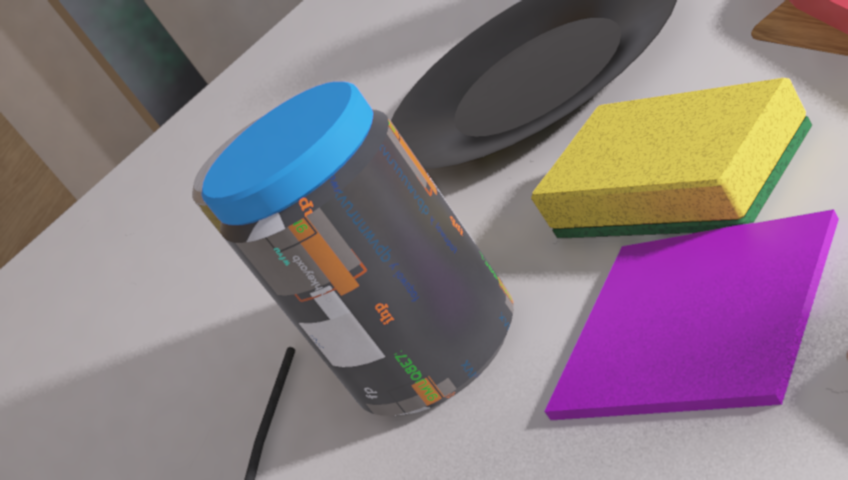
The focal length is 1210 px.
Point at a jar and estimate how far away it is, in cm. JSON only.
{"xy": [360, 250], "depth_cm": 48.9}
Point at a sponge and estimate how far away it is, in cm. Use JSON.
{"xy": [674, 162], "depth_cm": 52.4}
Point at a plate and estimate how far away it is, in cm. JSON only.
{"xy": [523, 74], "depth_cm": 75.7}
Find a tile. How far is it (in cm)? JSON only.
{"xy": [698, 321], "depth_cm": 46.8}
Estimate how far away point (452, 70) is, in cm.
80.9
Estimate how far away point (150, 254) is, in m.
0.897
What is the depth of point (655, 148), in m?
0.542
